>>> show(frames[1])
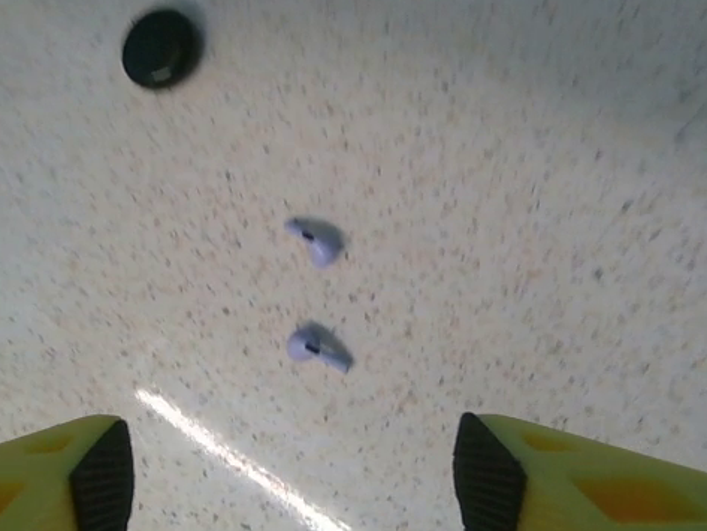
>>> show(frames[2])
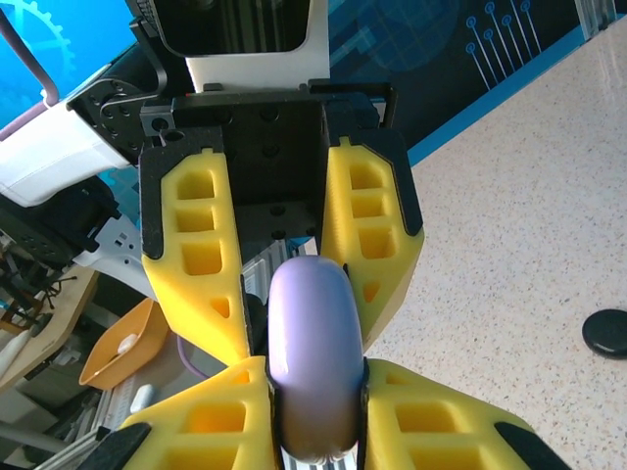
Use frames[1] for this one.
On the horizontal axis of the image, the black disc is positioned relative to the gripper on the left.
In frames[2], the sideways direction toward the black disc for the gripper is right.
